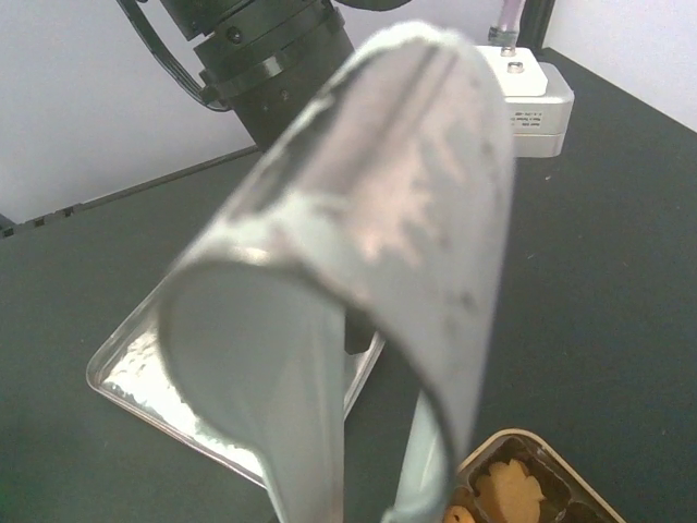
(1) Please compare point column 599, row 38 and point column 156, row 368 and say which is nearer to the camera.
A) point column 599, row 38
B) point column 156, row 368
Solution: B
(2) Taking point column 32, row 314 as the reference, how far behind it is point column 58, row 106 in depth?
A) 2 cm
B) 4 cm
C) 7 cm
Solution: C
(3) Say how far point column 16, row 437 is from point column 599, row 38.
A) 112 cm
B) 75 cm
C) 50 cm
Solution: B
